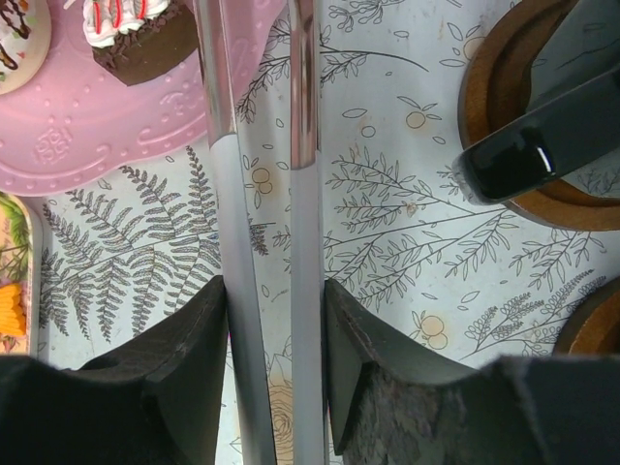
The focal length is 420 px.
1. The spot at 572,281 is further than the spot at 149,346 by how much? Use mm. No need to be exact.
Something like 114 mm.
2. What's the depth of the spot at 15,77 in this frame? Use mm. No need to be exact.
201 mm.
3. Find which of the spot at 350,209 and the spot at 597,25 lies farther from the camera.
The spot at 350,209, I'd say.
4. In terms of distance to the camera, which is greater: the spot at 181,359 or the spot at 276,263?
I'd go with the spot at 276,263.
